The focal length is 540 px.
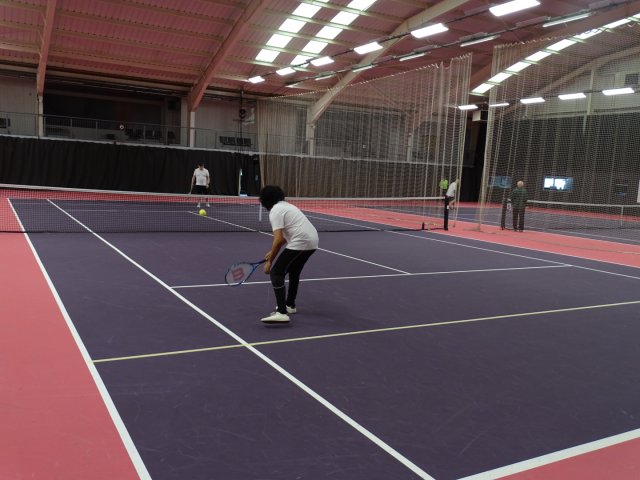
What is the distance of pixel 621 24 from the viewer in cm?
1903

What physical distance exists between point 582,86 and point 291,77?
13.8m

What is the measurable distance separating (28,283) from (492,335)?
5.44 metres

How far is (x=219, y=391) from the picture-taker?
3.75m

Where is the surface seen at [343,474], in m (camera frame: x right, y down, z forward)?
(0.12, 1.20, 2.79)

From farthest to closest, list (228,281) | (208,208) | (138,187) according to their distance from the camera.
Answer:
(138,187) > (208,208) > (228,281)

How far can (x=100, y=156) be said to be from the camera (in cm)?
2491

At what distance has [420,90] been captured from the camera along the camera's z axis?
15789 mm

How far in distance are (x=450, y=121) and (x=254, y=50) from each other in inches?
495

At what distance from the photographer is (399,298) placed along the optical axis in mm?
6887

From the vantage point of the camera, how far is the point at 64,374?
392 centimetres

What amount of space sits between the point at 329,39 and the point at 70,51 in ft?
35.8

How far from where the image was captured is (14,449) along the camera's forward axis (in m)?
2.87

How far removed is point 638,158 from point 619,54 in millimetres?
7648

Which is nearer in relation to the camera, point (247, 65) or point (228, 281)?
point (228, 281)

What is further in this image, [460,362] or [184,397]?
[460,362]

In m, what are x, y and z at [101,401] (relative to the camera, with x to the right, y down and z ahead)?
(-1.41, 1.04, 3.51)

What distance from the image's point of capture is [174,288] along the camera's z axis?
22.4 feet

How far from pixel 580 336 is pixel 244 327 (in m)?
3.41

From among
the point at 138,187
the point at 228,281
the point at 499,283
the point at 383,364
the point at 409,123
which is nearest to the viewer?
the point at 383,364

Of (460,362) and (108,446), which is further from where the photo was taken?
(460,362)

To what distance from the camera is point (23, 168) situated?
23.4 m

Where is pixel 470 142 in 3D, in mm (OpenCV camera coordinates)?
(10510, -6809, 37938)
